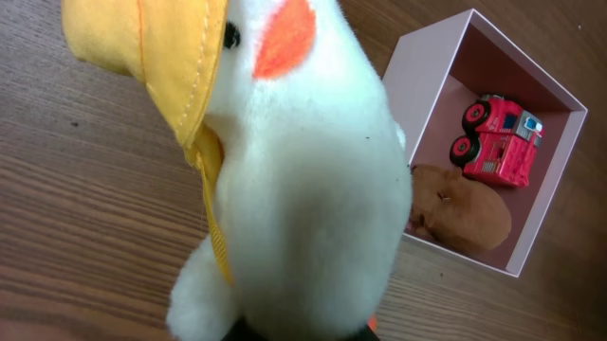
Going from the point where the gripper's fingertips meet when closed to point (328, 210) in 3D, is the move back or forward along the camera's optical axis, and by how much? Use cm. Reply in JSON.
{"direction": "back", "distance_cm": 3.4}

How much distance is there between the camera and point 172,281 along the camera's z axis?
28.1 centimetres

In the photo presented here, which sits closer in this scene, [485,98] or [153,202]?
[153,202]

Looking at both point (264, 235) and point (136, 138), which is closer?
point (264, 235)

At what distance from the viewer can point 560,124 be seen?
1.080 feet

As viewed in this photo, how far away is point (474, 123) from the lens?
351 mm

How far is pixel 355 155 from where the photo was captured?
0.205ft

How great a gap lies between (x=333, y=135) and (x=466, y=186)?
0.283 metres

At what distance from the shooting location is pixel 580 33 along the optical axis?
43.0cm

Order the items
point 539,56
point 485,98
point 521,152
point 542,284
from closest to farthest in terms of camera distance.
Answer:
point 521,152 → point 485,98 → point 539,56 → point 542,284

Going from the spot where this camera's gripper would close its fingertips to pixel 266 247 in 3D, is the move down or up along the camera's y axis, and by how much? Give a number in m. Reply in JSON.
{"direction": "up", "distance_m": 0.018}

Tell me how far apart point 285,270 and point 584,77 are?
23.13 inches

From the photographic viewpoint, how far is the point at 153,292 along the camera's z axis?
0.276 metres

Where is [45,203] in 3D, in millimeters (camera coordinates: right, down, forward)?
(-201, 25, 238)

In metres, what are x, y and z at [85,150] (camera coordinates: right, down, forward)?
(-0.173, -0.017, 0.242)

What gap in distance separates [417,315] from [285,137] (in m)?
0.417

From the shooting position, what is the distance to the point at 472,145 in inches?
13.56

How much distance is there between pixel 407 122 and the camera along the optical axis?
0.853 feet

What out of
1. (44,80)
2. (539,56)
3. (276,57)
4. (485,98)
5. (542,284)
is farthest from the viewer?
(542,284)

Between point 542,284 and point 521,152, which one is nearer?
point 521,152

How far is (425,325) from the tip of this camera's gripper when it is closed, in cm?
38.9

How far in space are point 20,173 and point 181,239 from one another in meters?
0.128

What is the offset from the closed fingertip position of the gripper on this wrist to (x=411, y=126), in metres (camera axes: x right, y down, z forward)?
(0.089, -0.071, 0.159)

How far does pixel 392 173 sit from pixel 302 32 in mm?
35

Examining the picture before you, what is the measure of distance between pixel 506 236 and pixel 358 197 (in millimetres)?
314

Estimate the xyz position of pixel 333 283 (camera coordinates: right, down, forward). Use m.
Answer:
(0.006, 0.022, 0.061)

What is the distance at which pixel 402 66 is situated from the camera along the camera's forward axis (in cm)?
30.0
